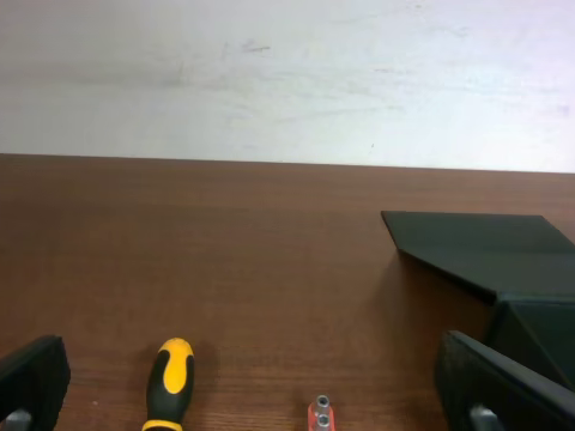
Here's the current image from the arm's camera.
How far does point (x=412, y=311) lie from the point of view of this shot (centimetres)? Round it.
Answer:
around 36 centimetres
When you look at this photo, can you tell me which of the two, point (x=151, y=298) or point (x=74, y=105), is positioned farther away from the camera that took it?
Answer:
point (x=74, y=105)
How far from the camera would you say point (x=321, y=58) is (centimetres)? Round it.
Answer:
around 55 centimetres
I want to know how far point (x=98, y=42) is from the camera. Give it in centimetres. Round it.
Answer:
around 53 centimetres
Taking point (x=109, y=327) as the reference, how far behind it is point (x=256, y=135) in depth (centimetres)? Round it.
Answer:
around 29 centimetres
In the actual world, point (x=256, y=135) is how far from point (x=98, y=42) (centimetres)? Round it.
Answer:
around 26 centimetres
